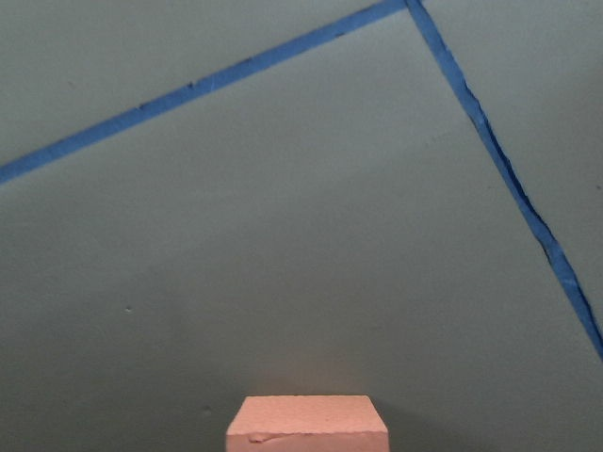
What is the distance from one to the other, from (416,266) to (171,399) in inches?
5.60

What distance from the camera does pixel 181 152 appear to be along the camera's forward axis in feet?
0.78

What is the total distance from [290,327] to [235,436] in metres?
0.07

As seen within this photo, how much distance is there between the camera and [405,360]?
22.3cm

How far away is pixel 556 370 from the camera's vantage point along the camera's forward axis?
22.2 centimetres

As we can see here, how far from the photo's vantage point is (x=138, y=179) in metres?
0.24

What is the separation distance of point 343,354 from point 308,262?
0.05 m

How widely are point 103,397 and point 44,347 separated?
0.132 ft

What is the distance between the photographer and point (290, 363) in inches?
8.77

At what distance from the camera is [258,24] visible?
250 mm

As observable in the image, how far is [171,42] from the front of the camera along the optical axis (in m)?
0.25

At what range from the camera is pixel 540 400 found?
0.22 metres

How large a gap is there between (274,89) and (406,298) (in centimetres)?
13.4

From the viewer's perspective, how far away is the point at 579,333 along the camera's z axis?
0.23m

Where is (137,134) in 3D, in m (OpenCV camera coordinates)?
(-0.090, -0.052, 0.241)

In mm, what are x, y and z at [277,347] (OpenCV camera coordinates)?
(-13, 61, 224)

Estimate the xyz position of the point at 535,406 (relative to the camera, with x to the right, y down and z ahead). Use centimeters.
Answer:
(11.7, 8.9, 22.0)

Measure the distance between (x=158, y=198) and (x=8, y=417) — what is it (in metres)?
0.13
